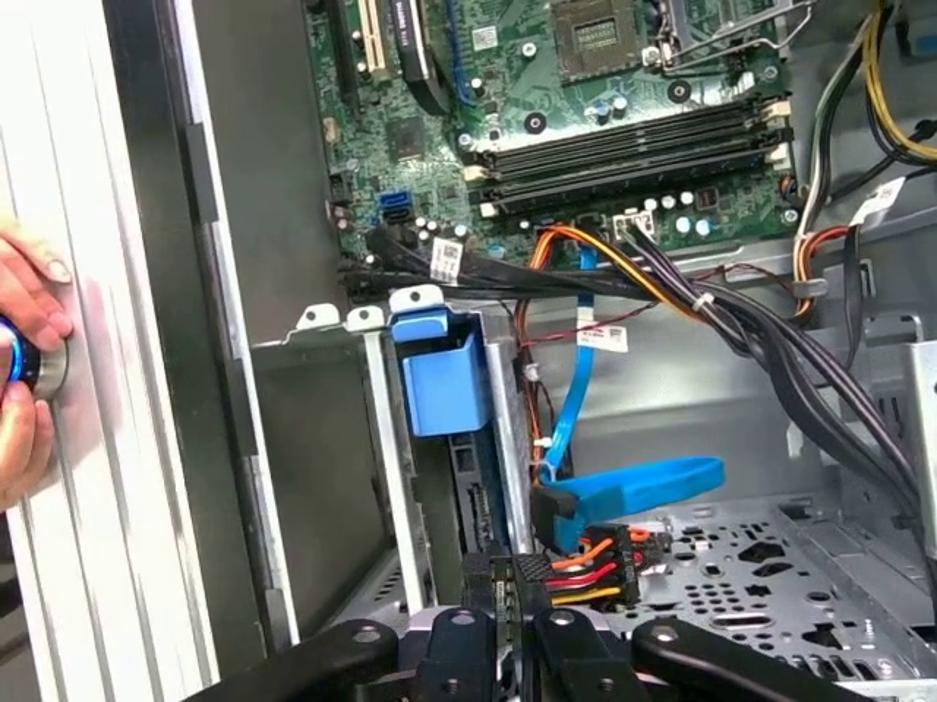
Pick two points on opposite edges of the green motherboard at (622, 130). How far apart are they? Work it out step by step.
Physical size ≈ 24.1 cm
Opposite edges: (324, 130), (789, 130)
Size in pixels = 789 - 324 = 465 px
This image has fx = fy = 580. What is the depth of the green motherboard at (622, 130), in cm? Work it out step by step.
Distance from the camera = focal length × physical size / size in pixels = 580 × 24.1 / 465 = 30.1 cm
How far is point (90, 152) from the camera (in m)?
0.39
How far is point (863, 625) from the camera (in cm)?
20.1
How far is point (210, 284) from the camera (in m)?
0.18
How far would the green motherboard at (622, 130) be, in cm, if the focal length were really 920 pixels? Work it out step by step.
Distance from the camera = focal length × physical size / size in pixels = 920 × 24.1 / 465 = 47.7 cm
